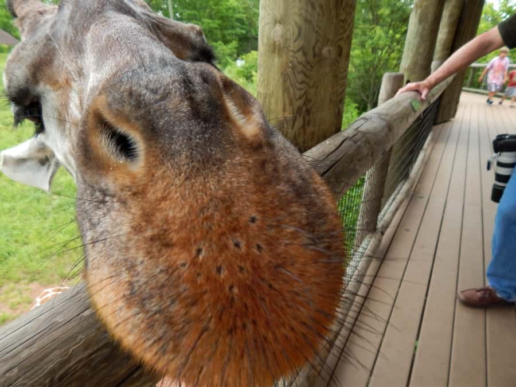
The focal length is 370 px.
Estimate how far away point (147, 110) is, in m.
0.57
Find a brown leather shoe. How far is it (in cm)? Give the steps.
Location: (481, 297)
Edge pixels: (457, 295), (513, 303)
Size in the image = sqrt((513 - 457)^2 + (303 - 295)^2) = 57 px
Actual size ≈ 24.9 cm
Distance = focal length * actual size / size in the image = 370 * 24.9 / 57 = 161.6 cm
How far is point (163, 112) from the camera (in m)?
0.57
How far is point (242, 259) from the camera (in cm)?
51.5
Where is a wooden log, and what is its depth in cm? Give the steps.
Location: (377, 171)
Edge pixels: (358, 245), (393, 73)
Size in the image = sqrt((393 - 358)^2 + (245 - 73)^2) = 176 px
Actual size ≈ 88.3 cm
Distance = focal length * actual size / size in the image = 370 * 88.3 / 176 = 185.6 cm
